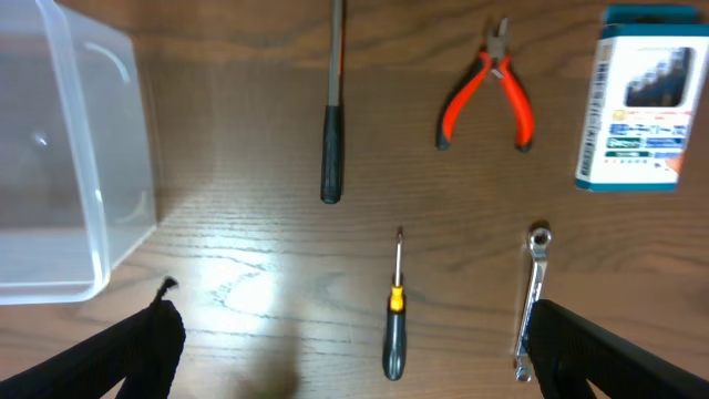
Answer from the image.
distance gripper fingertips→the screwdriver at 396,323? Give it in mm. Answer in a sentence.
Answer: From the end effector fingertips to the screwdriver at 396,323 it is 258mm.
With respect to the gripper, is the hammer at 330,145 located on the left or on the right? Answer in a sentence.
Answer: In the photo, the hammer at 330,145 is found to the left of the gripper.
Do I correct left or right to get aligned with the blue-and-white box at 641,101? Answer in a sentence.
Answer: Horizontally, the blue-and-white box at 641,101 is offset from the gripper to the right.
To center the gripper's aim on the blue-and-white box at 641,101, which vertical direction in the camera picture? Answer in a sentence.
Answer: For the fingers to point right at the blue-and-white box at 641,101, the wrist-cam view says move up.
